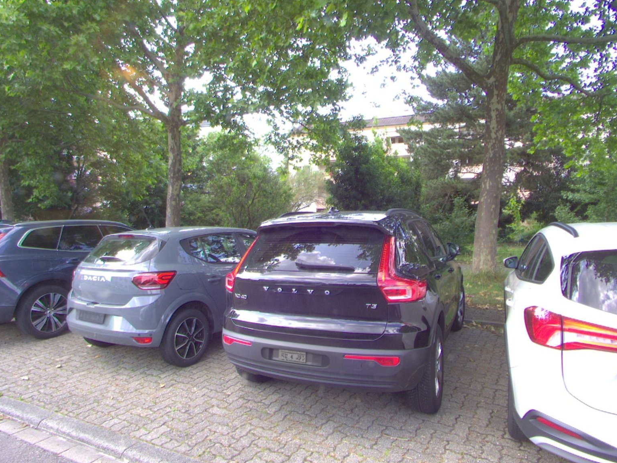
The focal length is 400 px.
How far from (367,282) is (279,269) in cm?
70

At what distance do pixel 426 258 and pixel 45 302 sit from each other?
5.28 metres

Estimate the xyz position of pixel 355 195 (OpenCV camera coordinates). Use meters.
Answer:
(1.80, -1.33, 15.14)

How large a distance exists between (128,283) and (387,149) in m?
16.1

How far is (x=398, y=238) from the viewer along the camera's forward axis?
317cm

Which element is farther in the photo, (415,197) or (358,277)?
(415,197)

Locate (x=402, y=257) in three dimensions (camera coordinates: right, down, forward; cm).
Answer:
(68, 18, 289)

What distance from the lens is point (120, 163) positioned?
86.0 feet

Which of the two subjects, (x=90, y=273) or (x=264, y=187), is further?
(x=264, y=187)

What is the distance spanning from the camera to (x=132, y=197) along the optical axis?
28170 millimetres

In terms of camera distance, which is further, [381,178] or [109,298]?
[381,178]

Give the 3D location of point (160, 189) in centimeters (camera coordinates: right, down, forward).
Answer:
(-1265, -345, 3380)

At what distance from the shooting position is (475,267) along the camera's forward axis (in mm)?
8678

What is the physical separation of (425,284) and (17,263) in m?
5.31

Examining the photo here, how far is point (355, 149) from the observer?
15316 millimetres

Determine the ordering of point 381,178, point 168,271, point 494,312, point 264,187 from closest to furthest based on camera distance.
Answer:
1. point 168,271
2. point 494,312
3. point 381,178
4. point 264,187

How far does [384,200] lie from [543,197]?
51.5ft

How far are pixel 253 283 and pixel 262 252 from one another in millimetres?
269

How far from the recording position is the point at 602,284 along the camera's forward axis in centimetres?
215

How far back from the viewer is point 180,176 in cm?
1312

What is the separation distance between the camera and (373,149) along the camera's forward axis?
15.6 m

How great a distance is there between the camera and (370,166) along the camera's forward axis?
568 inches

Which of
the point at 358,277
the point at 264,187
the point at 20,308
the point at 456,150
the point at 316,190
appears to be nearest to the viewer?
the point at 358,277
